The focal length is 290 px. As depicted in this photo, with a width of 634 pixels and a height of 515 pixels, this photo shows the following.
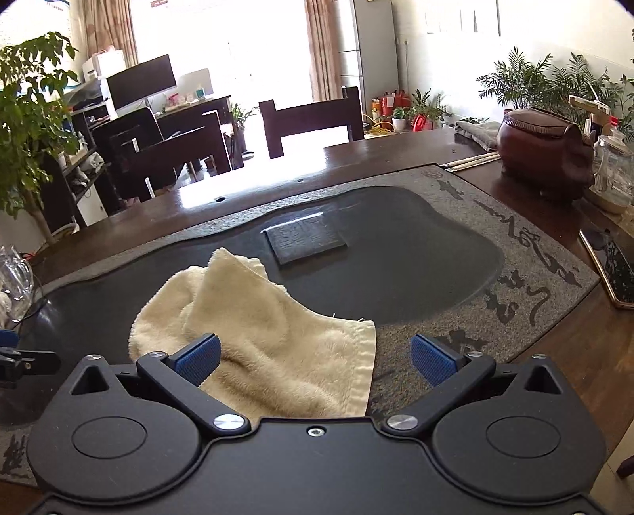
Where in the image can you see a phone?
[612,267]

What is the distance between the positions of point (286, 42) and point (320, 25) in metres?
0.511

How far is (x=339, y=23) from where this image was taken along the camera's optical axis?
9.337ft

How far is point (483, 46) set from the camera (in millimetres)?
1934

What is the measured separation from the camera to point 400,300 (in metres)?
0.358

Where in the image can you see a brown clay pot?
(543, 153)

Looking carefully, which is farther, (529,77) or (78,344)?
(529,77)

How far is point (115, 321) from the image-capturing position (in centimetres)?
36.9

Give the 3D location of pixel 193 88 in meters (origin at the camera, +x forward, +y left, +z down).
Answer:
(2.575, 1.344, -1.878)

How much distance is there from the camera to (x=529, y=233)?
1.428 feet

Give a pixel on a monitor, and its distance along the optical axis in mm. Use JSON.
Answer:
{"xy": [141, 81], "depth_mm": 2079}

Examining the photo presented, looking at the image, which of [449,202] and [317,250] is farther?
[449,202]

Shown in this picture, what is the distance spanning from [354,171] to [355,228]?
239 mm

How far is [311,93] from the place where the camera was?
344.7 cm

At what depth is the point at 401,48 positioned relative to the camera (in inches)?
116.41

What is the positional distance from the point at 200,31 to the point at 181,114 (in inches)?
61.22

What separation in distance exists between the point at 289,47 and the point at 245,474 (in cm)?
401.5

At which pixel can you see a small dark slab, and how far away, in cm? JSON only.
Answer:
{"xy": [305, 241], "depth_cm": 46.8}

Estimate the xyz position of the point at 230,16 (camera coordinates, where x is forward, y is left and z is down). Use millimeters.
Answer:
(2434, 1025, -2876)

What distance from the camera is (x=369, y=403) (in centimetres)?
25.5
